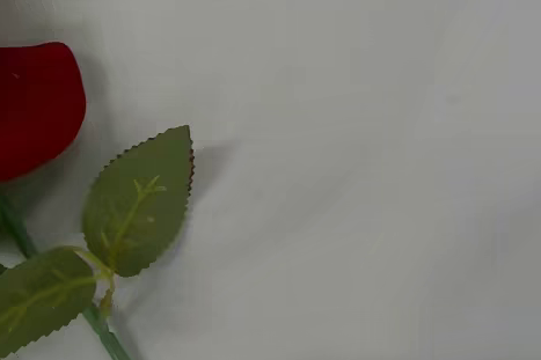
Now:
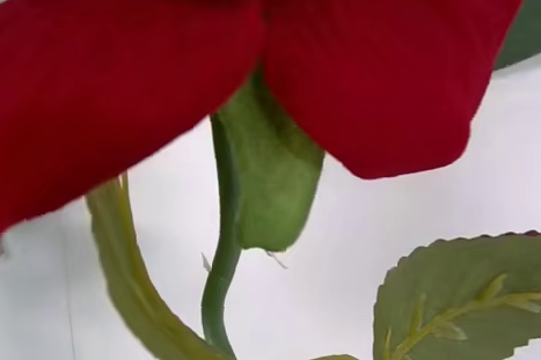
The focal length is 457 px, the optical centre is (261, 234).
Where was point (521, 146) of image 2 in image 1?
out of view
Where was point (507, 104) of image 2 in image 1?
out of view
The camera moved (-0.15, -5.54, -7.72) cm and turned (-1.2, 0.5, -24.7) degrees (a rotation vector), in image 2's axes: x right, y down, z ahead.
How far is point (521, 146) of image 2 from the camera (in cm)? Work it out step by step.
In image 1: out of view, so can't triangulate
Depth: about 20.3 cm
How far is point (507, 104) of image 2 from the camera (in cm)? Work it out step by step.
In image 1: out of view, so can't triangulate
Depth: about 20.0 cm
